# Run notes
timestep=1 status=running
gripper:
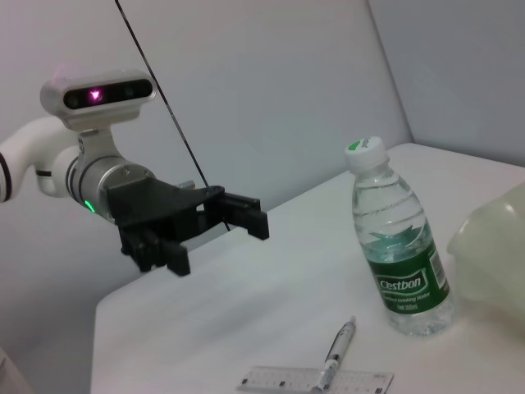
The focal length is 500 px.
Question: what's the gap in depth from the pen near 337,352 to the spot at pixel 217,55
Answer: ~0.344 meters

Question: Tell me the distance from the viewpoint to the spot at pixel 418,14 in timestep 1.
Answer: ~0.711 meters

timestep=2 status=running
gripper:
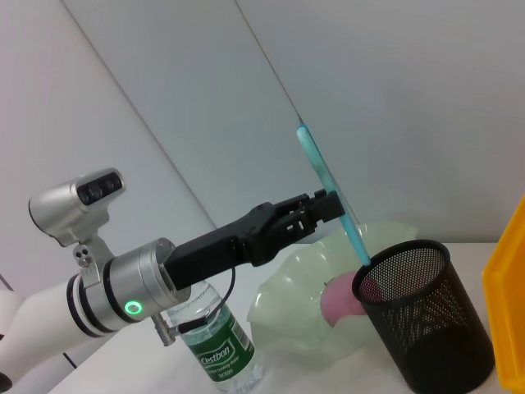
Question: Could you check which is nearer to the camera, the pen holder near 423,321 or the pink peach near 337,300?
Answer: The pen holder

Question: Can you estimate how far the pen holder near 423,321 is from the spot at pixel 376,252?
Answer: ~0.234 meters

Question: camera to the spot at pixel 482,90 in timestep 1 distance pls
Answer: ~0.663 meters

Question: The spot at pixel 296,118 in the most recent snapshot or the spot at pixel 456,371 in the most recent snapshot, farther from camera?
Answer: The spot at pixel 296,118 in the most recent snapshot

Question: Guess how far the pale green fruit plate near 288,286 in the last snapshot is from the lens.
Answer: ~0.627 meters

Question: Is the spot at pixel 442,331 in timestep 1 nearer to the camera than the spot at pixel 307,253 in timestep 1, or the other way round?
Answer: The spot at pixel 442,331 in timestep 1

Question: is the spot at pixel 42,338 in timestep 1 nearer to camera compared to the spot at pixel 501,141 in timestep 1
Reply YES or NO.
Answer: NO

